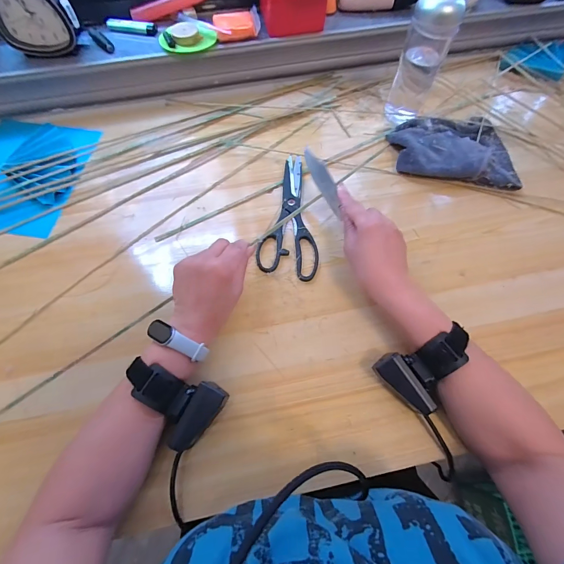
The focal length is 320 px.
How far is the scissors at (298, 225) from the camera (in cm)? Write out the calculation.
Edge pixels: (299, 156), (272, 272)
True span across the view ≈ 17.2 cm
Span in the image = √((299 - 272)² + (272 - 156)²) = 119 px
Distance from the camera = focal length · true span / span in the image = 320 · 17.2 / 119 = 46.3 cm
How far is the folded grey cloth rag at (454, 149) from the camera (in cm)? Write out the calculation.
Edge pixels: (386, 137), (509, 156)
True span across the view ≈ 19.3 cm
Span in the image = √((509 - 386)² + (156 - 137)²) = 124 px
Distance from the camera = focal length · true span / span in the image = 320 · 19.3 / 124 = 49.8 cm
